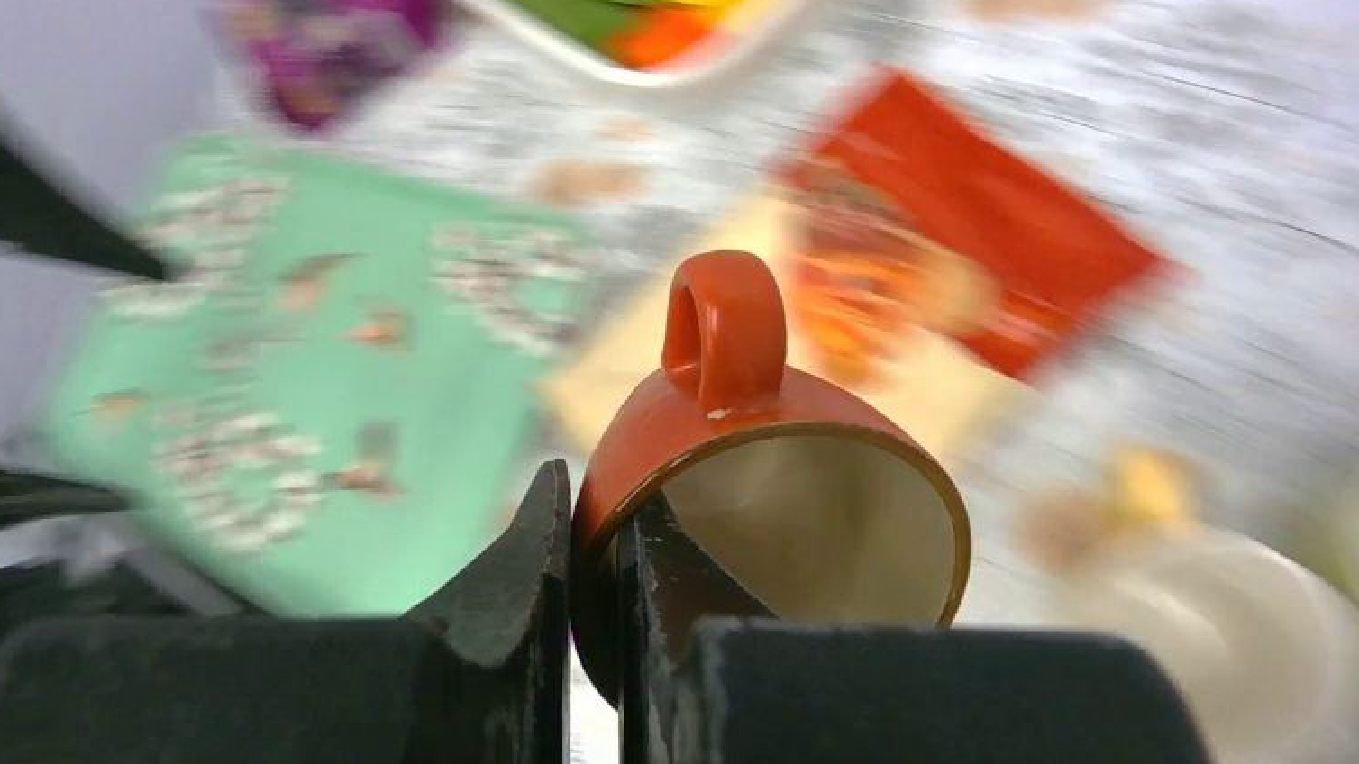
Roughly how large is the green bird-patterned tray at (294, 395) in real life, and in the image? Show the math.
True span ≈ 32.0 cm
Opposite edges: (230, 589), (381, 174)
Span in the image = √((381 − 230)² + (589 − 174)²) = 442 px
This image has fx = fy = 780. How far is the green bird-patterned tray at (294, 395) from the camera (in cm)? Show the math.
Depth = focal length × true span ÷ span in the image = 780 × 32.0 ÷ 442 = 56.5 cm
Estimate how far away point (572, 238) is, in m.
0.515
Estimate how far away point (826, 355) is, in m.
0.414
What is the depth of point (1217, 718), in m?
0.330
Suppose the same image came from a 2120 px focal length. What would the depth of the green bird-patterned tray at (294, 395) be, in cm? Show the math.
Depth = focal length × true span ÷ span in the image = 2120 × 32.0 ÷ 442 = 153.5 cm
